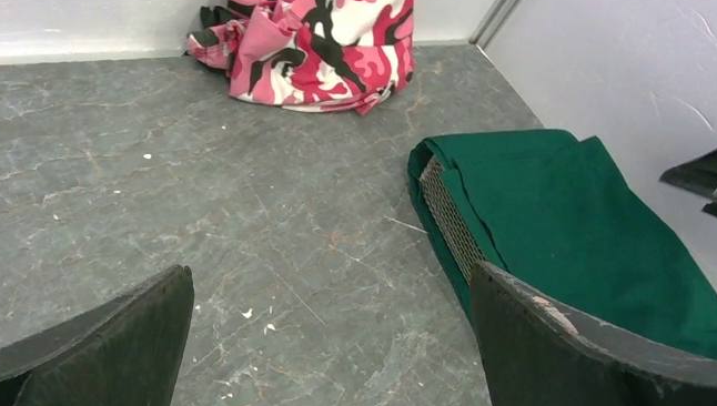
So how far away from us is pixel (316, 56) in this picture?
around 0.612 metres

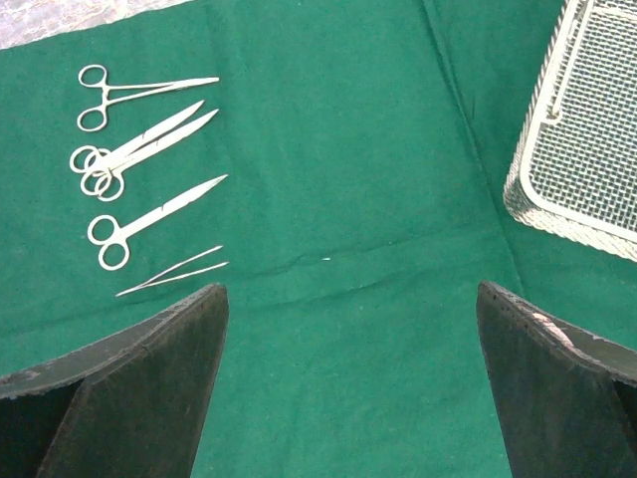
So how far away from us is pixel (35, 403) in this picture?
around 0.063 metres

